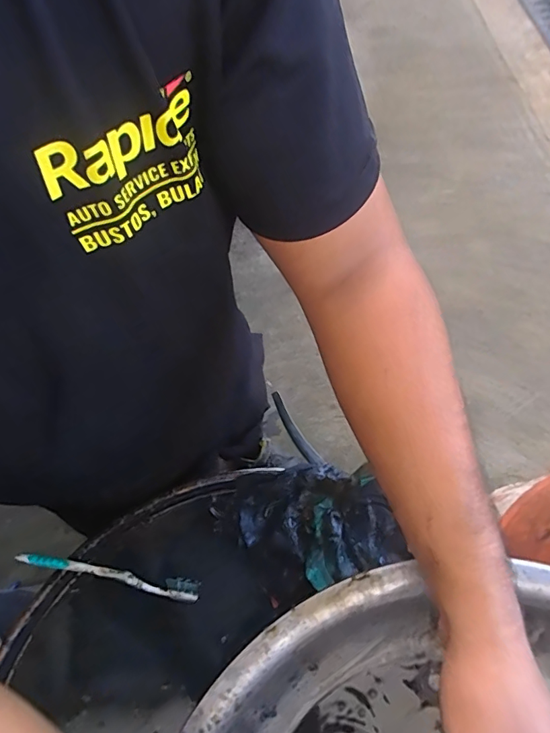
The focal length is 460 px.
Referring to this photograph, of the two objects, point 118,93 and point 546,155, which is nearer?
point 118,93

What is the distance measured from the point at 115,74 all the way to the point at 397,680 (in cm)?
52.6

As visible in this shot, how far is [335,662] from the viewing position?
1.426 feet

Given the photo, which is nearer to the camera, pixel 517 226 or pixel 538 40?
pixel 517 226

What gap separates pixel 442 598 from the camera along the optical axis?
0.913ft

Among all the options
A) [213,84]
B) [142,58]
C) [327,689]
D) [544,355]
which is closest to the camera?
[142,58]

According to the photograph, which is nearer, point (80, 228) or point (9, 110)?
point (9, 110)

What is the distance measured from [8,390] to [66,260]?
0.079 m

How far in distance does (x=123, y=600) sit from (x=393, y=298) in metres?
0.593

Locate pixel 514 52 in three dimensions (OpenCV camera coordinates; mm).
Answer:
(1010, -1325, 1951)

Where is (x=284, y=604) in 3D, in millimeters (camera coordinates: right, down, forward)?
(10, 243, 473)

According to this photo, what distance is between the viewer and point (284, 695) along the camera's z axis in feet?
1.377

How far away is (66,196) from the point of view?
0.664 feet

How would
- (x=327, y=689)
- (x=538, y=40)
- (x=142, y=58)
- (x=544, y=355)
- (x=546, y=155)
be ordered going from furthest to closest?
(x=538, y=40) > (x=546, y=155) > (x=544, y=355) > (x=327, y=689) > (x=142, y=58)

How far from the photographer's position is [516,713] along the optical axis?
0.248 metres

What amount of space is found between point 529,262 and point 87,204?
168.3 cm

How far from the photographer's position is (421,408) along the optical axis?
0.286 m

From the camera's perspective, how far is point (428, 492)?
0.283 metres

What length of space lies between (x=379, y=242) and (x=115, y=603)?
623mm

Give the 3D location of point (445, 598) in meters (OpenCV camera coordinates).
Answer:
(0.102, 0.138, 0.275)

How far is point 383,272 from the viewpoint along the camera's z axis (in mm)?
294

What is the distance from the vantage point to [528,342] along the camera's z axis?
152.5 centimetres

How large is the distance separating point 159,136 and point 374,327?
0.167 m
